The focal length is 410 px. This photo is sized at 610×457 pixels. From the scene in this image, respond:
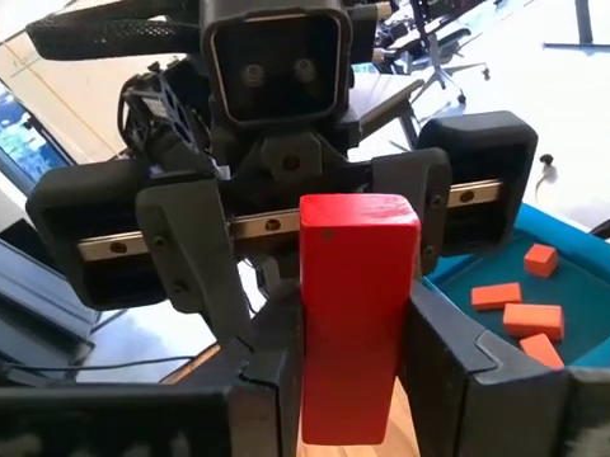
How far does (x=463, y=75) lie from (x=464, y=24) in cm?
37.4

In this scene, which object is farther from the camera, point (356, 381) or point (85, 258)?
point (85, 258)

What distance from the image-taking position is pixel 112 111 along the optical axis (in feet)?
8.53

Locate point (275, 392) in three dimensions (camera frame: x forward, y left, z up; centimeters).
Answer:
(6.0, 0.4, -2.4)

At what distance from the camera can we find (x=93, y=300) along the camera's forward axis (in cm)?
16.8

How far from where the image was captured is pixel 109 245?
159 millimetres

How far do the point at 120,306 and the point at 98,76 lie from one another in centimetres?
282.6

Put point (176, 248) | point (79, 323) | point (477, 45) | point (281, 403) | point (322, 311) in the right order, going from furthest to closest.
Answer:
1. point (477, 45)
2. point (79, 323)
3. point (176, 248)
4. point (322, 311)
5. point (281, 403)

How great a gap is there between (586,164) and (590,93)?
0.74m

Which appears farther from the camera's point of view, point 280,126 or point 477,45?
point 477,45

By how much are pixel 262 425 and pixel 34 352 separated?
10.113 feet

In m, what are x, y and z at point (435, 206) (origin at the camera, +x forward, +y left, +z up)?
(0.156, -0.049, 0.008)

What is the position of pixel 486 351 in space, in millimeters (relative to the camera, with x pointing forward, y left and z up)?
(68, -30, -20)

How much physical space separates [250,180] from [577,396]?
0.448ft

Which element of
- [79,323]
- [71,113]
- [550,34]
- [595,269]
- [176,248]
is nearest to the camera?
[176,248]

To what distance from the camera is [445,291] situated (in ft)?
2.03

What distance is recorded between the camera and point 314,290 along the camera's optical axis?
8.8 cm

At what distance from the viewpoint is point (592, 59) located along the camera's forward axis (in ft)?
8.69

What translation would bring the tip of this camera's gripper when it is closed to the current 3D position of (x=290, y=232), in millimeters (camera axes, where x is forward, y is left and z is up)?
(60, 17, 17)

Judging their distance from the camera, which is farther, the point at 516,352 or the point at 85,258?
the point at 85,258

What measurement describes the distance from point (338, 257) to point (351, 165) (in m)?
0.09

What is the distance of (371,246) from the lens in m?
0.08

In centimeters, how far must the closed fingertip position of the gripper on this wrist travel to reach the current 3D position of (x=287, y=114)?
8.1

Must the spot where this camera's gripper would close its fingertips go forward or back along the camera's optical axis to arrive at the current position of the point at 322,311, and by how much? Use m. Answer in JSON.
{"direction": "back", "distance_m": 0.019}

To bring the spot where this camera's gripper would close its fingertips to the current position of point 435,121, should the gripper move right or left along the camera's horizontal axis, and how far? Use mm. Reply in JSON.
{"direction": "right", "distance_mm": 40}

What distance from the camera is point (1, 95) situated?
9.838 feet

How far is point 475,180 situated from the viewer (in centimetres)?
17.1
